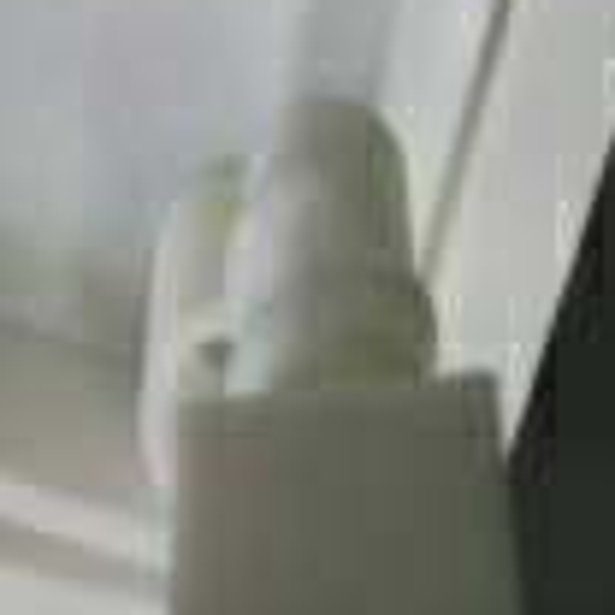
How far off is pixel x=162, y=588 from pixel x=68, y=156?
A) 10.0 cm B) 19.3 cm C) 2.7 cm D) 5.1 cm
D) 5.1 cm
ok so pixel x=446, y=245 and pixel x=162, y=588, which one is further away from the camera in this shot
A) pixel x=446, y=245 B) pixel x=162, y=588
B) pixel x=162, y=588
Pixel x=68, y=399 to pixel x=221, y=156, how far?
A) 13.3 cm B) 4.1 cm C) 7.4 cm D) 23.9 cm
B) 4.1 cm
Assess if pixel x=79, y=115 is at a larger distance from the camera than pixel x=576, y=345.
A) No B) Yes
A) No
